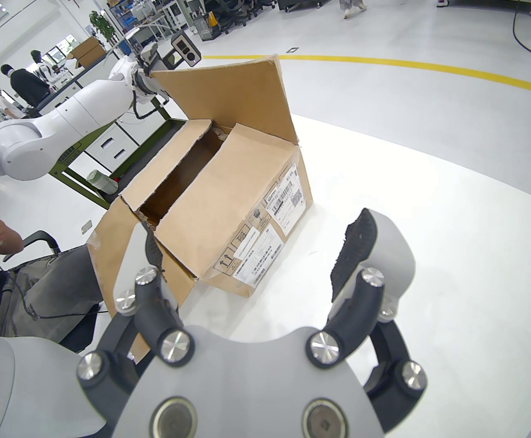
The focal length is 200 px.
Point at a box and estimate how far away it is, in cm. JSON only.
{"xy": [89, 50], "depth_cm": 130.5}
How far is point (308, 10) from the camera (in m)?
2.834
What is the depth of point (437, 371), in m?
0.222
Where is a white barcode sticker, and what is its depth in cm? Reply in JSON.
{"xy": [264, 251], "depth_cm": 34.0}
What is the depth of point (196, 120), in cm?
41.4
